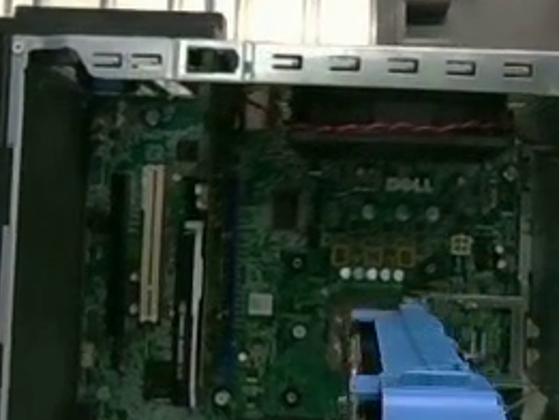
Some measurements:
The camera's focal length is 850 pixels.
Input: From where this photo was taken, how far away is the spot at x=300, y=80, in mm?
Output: 323 mm
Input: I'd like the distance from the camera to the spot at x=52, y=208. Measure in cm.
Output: 40.5 cm
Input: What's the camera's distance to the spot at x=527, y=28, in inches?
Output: 18.9 in
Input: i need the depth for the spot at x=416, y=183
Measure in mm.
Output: 474 mm
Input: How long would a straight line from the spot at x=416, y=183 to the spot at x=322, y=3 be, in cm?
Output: 12.1 cm
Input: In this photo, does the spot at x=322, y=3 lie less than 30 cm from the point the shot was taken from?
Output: no
